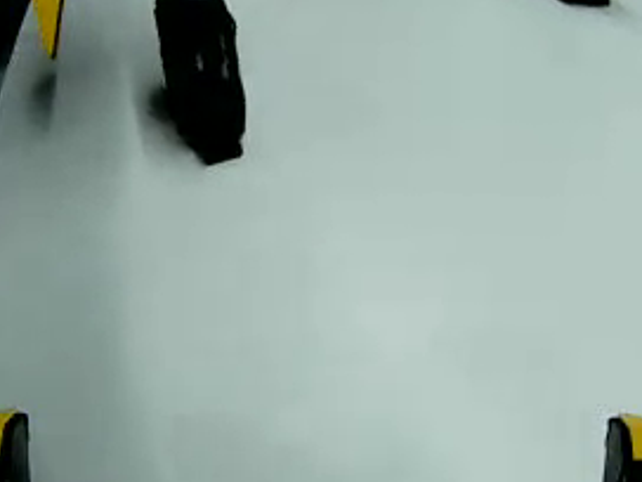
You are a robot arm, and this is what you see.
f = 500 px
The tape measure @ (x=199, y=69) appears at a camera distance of 280 mm.
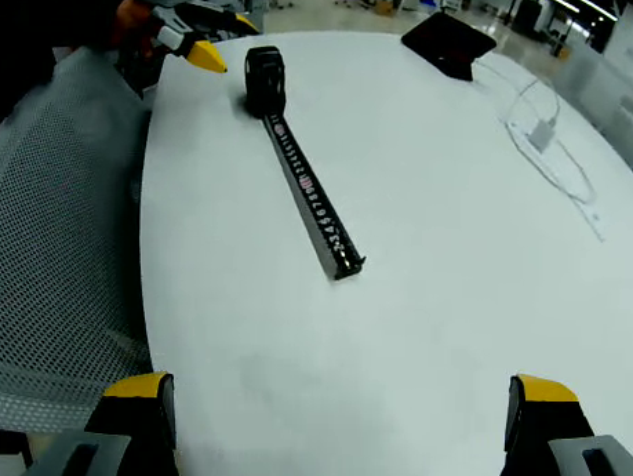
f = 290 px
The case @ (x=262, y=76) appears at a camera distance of 327 mm.
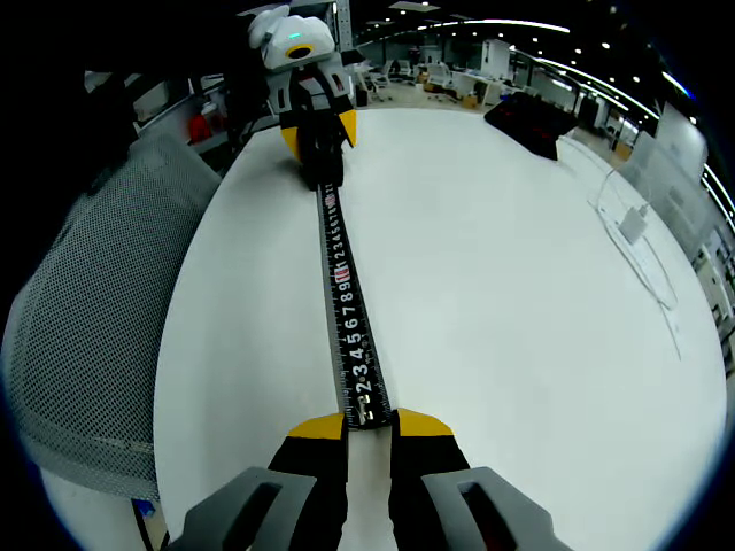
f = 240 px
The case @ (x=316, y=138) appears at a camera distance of 228 mm.
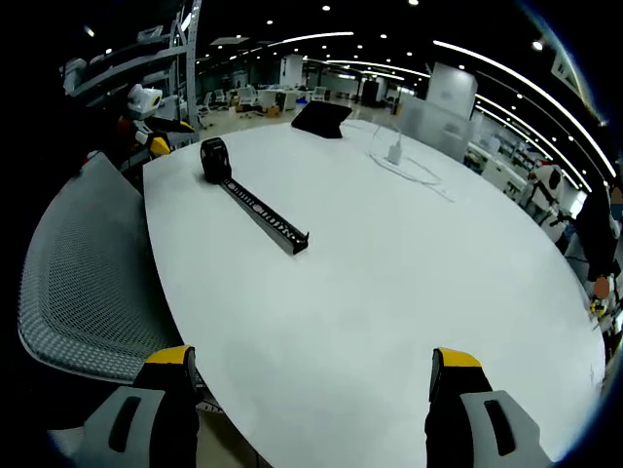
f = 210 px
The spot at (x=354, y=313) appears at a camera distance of 197 mm.
